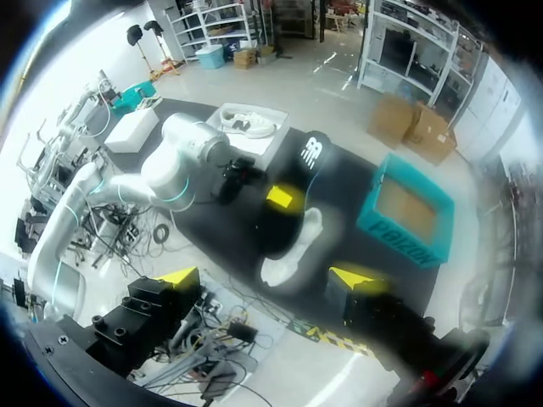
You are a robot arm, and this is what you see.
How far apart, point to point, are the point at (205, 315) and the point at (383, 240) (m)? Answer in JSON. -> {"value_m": 1.227}
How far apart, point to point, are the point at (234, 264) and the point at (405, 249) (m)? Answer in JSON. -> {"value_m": 0.647}
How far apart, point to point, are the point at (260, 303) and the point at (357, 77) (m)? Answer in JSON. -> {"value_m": 3.467}
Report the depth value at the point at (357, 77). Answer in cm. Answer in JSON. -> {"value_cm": 217.4}
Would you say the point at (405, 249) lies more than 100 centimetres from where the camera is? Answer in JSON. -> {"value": false}
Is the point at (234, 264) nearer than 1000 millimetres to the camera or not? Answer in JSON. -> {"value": true}
